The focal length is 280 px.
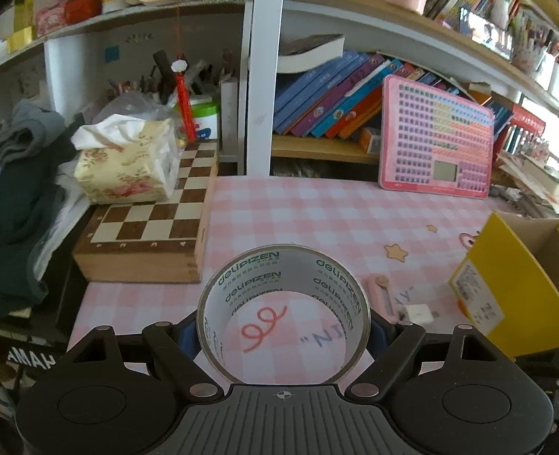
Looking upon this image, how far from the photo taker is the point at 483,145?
1.553 ft

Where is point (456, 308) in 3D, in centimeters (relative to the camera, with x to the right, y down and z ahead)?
(21.7, 9.6, 27.4)

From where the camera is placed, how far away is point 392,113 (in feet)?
1.415

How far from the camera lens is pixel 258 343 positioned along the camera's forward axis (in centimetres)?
23.2

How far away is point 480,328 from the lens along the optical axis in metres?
0.239

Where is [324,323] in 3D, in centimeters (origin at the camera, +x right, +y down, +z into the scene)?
(4.3, 9.3, 25.4)

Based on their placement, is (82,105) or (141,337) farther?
(82,105)

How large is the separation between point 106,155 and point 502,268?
1.473 ft

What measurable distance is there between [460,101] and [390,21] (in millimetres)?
219

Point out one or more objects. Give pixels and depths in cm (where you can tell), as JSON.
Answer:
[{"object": "pink keyboard toy", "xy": [437, 138], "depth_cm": 45.6}, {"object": "yellow cardboard box", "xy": [520, 284]}, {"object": "pink key holder", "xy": [383, 297], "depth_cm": 26.7}, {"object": "small white charger plug", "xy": [417, 314], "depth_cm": 23.6}, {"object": "pink checked tablecloth", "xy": [321, 217], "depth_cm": 38.6}, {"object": "wooden chessboard", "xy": [148, 232], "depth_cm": 26.2}]

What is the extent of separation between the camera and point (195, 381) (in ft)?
0.200

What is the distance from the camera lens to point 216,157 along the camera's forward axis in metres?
0.412

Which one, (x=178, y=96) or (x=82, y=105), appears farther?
(x=82, y=105)

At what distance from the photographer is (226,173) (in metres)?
0.491

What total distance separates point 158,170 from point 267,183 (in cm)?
21.1

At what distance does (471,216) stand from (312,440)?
55.0 cm

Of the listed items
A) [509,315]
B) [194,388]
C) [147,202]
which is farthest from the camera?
[147,202]

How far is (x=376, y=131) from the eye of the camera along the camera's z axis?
0.486 meters
